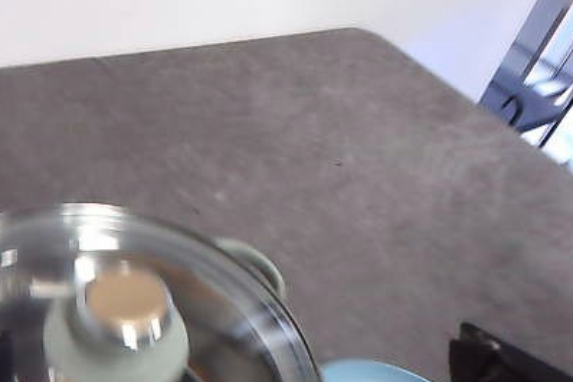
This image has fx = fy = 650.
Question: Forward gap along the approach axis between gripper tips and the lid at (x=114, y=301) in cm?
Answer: About 16.5 cm.

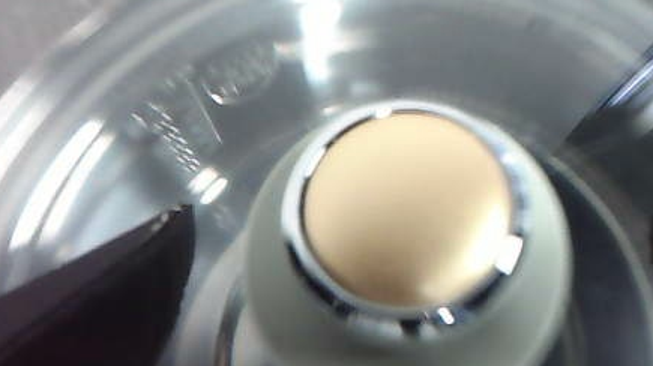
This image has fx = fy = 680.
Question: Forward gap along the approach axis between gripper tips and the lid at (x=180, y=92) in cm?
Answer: About 8.6 cm.

